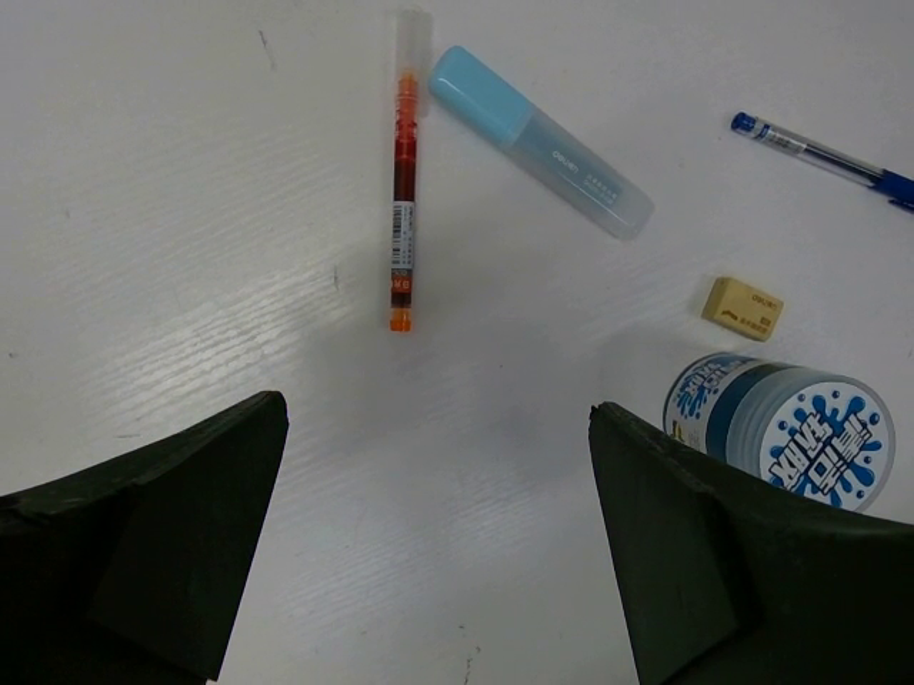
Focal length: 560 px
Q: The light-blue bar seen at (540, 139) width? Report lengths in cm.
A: About 2.5 centimeters.
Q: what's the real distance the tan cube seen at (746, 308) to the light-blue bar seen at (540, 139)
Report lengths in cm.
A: About 13.0 centimeters.
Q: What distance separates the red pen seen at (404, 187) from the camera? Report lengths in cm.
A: About 24.7 centimeters.
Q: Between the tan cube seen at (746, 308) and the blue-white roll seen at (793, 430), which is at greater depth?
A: The tan cube.
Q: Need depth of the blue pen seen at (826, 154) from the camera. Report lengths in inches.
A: About 10.9 inches.
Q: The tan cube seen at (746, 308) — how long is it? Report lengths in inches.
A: About 1.4 inches.
